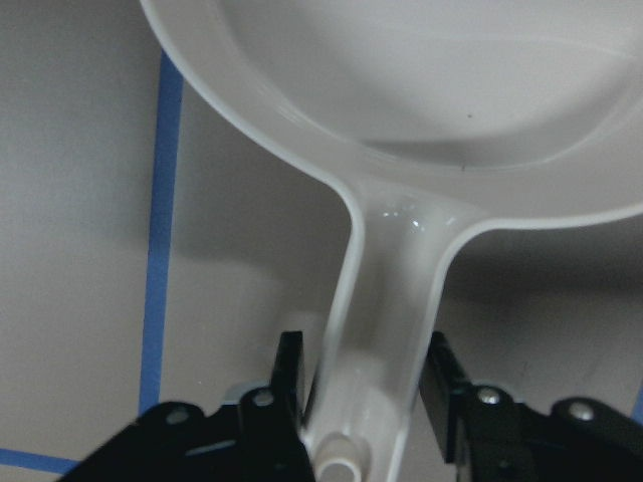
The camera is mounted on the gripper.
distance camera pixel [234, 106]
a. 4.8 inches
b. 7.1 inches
b
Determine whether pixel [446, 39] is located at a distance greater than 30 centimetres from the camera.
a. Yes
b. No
b
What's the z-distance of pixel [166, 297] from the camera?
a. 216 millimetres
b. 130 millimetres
a
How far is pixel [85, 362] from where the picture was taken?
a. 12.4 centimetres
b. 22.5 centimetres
b
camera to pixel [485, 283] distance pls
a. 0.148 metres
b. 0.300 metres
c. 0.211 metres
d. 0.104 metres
c
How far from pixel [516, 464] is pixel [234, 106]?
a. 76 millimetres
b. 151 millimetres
b
